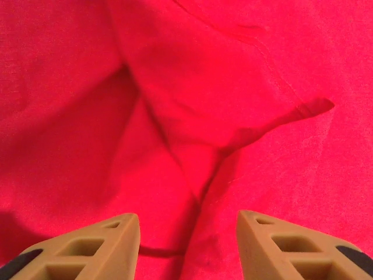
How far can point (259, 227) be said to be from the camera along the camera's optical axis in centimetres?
7.5

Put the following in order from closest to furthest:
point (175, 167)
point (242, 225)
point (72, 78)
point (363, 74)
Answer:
point (242, 225) → point (72, 78) → point (175, 167) → point (363, 74)

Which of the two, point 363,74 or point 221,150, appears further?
point 363,74

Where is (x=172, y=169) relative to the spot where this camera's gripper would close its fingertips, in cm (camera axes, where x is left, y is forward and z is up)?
(0.7, 3.7, 1.6)

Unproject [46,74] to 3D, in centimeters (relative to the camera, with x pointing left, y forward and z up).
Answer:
(6.4, 10.5, 3.0)

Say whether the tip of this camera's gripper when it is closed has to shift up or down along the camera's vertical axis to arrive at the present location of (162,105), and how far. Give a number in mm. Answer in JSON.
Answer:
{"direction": "up", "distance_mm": 52}

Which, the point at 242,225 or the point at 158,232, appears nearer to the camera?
the point at 242,225

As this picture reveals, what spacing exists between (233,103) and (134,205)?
8.3cm

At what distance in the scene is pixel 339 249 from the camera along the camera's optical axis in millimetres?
61

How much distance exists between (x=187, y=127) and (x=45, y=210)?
85 millimetres

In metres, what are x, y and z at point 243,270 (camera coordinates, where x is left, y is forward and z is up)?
(-0.023, 0.086, -0.050)

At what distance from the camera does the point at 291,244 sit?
0.072 metres

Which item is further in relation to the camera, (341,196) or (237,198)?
(341,196)

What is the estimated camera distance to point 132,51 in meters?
0.115

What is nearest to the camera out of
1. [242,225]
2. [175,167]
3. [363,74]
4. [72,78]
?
[242,225]

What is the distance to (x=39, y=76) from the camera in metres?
0.105

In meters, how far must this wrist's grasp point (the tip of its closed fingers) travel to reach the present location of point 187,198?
0.042

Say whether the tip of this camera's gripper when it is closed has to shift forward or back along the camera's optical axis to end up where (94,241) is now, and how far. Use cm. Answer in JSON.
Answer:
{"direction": "back", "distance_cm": 2.2}

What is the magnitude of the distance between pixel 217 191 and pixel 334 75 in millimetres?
118

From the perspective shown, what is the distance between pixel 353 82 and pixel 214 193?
5.24 inches

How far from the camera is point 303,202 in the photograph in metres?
0.164

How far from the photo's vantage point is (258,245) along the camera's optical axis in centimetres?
6.7

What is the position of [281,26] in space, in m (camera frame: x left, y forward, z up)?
(-0.061, 0.141, 0.070)

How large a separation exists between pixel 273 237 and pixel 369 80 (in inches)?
6.64

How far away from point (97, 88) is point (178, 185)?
6.9cm

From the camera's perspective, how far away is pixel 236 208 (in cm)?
14.2

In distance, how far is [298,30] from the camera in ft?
0.474
